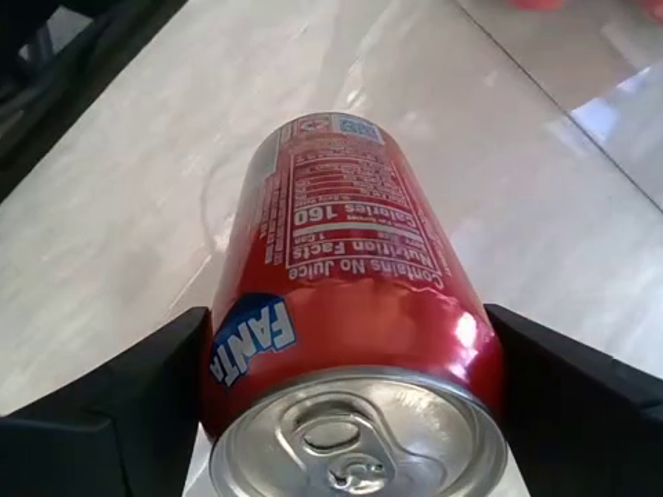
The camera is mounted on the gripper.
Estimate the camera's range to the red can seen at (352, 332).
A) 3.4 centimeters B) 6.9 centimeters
B
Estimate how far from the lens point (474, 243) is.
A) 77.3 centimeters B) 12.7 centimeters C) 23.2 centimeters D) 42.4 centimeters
C
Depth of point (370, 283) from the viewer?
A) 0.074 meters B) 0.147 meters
A
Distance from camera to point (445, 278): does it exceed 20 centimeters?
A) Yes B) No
B
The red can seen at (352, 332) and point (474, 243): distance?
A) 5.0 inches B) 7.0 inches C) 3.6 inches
B
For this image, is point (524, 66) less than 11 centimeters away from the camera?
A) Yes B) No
B
